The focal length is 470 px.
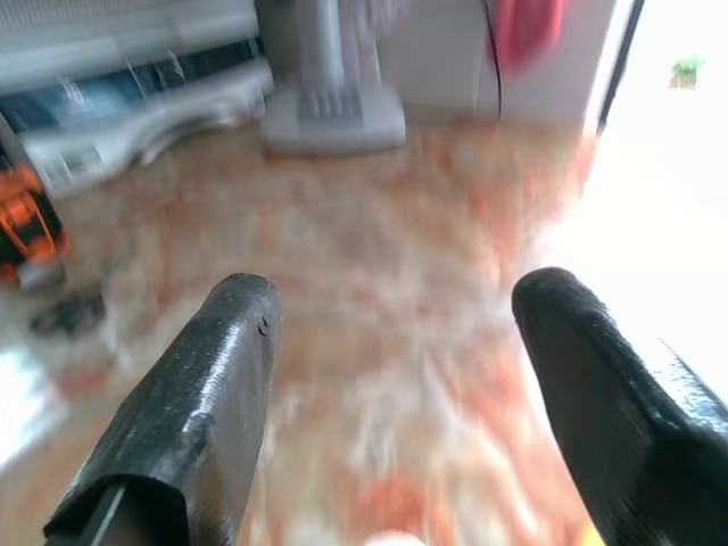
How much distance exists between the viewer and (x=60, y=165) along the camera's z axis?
740 mm

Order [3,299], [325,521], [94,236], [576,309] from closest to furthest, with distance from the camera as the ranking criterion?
[576,309], [325,521], [3,299], [94,236]

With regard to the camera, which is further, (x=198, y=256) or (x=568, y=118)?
(x=568, y=118)

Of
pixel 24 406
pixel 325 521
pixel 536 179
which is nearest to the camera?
pixel 325 521

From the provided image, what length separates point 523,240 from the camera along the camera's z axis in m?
0.515

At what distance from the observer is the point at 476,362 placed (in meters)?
0.378

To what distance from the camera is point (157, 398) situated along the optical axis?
0.201 feet

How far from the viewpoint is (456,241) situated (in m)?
0.512

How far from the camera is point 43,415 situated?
13.44 inches

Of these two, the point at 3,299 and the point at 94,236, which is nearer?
the point at 3,299

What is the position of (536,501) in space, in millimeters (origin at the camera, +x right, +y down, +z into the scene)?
(108, 144, 289)

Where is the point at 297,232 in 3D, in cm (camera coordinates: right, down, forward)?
(-7.8, -4.6, 52.3)

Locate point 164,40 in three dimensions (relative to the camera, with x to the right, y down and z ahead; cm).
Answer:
(-34.5, -39.9, 78.0)

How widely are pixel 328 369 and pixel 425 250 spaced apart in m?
0.188

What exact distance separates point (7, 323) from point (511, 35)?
79.9 centimetres

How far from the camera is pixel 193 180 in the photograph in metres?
0.629

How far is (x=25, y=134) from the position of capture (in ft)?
2.270

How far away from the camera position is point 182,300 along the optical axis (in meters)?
0.436

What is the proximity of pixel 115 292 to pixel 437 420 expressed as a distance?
32.9 centimetres

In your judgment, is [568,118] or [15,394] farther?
[568,118]

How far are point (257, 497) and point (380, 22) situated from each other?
0.824 metres

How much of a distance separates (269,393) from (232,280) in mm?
25

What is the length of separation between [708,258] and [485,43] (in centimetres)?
52.2
